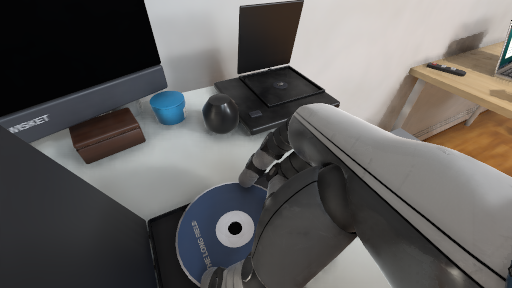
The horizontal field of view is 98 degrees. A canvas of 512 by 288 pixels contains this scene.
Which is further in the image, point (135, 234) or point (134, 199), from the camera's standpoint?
point (134, 199)

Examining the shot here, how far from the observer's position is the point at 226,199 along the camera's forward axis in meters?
0.259

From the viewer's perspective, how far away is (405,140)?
8.8cm

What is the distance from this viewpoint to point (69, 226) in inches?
6.06

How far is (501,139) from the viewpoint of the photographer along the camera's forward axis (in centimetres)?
188.3

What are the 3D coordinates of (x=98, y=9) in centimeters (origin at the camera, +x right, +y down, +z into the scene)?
(-20.7, -17.7, 29.7)

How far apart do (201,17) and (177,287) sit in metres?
0.556

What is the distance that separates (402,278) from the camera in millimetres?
71

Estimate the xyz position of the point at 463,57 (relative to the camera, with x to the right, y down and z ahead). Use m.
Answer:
(1.130, -0.471, 1.227)

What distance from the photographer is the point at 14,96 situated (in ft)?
0.903

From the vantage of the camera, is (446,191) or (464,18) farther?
(464,18)

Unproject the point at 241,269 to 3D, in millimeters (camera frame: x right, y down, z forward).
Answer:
(-8, 73, 132)

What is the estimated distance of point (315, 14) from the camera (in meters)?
0.688

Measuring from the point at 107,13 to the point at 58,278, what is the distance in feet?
1.058

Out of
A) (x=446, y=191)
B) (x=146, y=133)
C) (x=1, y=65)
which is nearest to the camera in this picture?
(x=446, y=191)

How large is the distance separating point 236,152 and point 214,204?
12.4cm

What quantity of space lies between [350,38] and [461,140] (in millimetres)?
1755

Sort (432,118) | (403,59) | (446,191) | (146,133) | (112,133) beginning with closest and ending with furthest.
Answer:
(446,191)
(112,133)
(146,133)
(403,59)
(432,118)

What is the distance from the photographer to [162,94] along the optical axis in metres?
0.416

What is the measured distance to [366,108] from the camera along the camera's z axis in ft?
3.814

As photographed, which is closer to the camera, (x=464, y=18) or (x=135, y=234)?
(x=135, y=234)

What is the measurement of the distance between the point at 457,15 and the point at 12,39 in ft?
4.953

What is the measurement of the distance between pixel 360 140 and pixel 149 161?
0.327 meters
